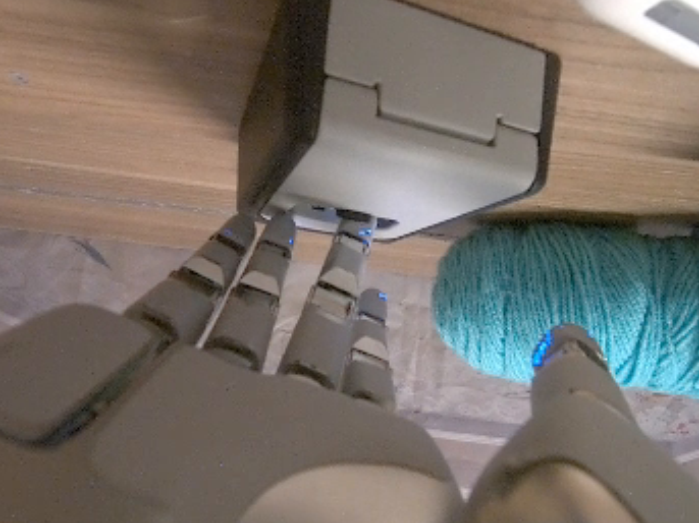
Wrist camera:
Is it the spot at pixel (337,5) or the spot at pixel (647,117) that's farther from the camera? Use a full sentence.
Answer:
Between the spot at pixel (337,5) and the spot at pixel (647,117), the one lying at greater depth is the spot at pixel (647,117).
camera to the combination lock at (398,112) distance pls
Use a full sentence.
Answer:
The range from the camera to the combination lock at (398,112) is 12.4 cm.
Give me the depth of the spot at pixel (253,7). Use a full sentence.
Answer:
By my estimate, the spot at pixel (253,7) is 13.5 cm from the camera.
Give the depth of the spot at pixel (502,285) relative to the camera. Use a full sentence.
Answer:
The camera sees the spot at pixel (502,285) at a depth of 31.1 cm.
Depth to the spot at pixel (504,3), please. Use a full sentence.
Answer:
In this image, the depth of the spot at pixel (504,3) is roughly 12.7 cm.
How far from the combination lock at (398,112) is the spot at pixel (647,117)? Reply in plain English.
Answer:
Straight-line distance, the spot at pixel (647,117) to the combination lock at (398,112): 11.6 cm.
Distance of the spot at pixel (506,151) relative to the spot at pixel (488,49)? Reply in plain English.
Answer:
Straight-line distance, the spot at pixel (488,49) to the spot at pixel (506,151): 2.8 cm.
